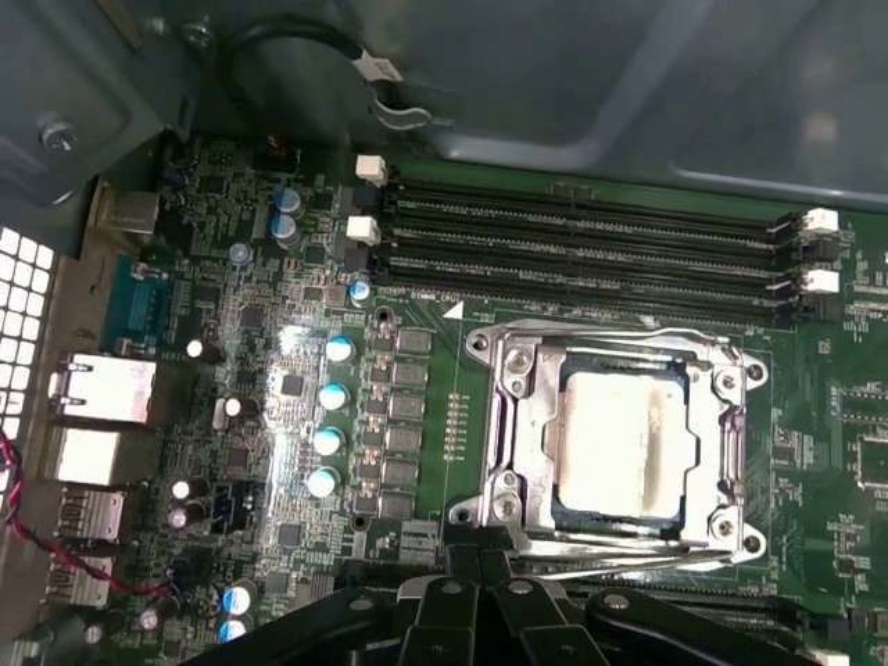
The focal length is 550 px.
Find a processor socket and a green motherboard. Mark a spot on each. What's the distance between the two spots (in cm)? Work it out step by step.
Processor socket: pixel (615, 451), depth ≈ 17.3 cm
Green motherboard: pixel (272, 305), depth ≈ 18.3 cm
Difference in the image plane ≈ 12.1 cm
Depth difference = 18.3 - 17.3 = 1.0 cm
Total distance = √(difference in the image plane² + depth difference²) = √(12.1² + 1.0²) = 12.1 cm
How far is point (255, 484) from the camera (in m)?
0.174
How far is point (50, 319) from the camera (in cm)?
14.3
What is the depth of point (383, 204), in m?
0.177
